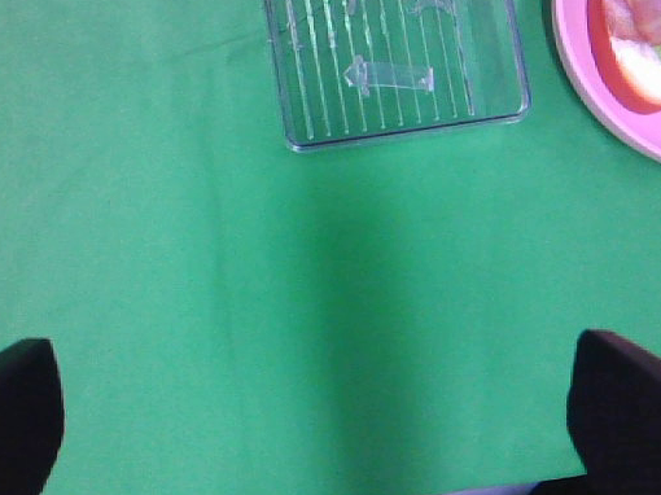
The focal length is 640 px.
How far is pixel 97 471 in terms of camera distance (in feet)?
1.22

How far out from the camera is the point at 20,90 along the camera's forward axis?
1.219 feet

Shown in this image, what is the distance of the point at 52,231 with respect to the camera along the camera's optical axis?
37.1cm

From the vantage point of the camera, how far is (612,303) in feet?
1.29

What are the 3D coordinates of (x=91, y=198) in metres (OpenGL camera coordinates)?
(-0.141, 0.029, -0.373)

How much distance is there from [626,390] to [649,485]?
0.01 metres

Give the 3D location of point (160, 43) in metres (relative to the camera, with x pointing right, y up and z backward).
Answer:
(-0.102, 0.123, -0.377)

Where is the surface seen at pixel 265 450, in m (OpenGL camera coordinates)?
(-0.038, -0.117, -0.377)

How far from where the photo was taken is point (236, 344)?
14.84 inches

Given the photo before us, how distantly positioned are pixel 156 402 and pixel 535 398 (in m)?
0.22

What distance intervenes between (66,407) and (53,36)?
217 millimetres

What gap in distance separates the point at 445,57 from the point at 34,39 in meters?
0.25

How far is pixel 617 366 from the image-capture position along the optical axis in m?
0.11

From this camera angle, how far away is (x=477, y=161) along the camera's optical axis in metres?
0.39

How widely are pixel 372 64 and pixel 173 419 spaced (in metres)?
0.24

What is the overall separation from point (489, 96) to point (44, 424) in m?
0.33

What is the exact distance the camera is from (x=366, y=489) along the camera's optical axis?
1.248 feet

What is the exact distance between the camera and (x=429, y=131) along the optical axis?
15.06 inches
